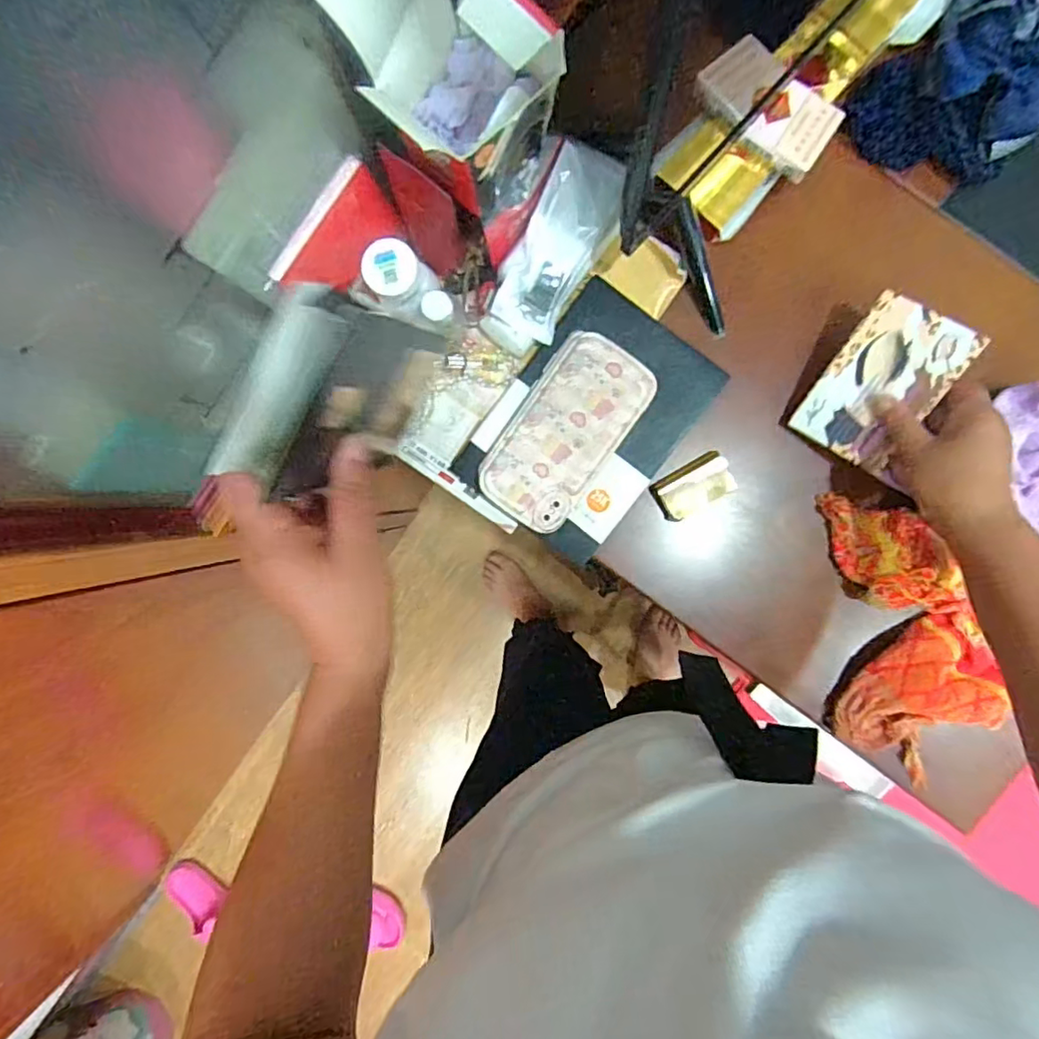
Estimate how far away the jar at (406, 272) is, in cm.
44.3
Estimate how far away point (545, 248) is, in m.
0.460
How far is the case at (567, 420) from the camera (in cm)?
49.3
